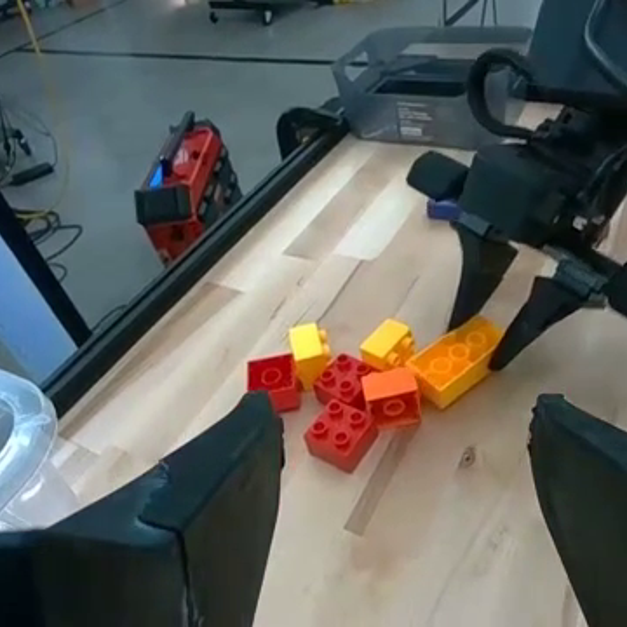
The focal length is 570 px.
Question: Confirm or deny: the small yellow block located at (389, 345) is wider than 2in. (Y/N)
Answer: N

Question: What's the camera depth reading for the small yellow block located at (389, 345), in inches? Leave out the unit.
Answer: 14.2

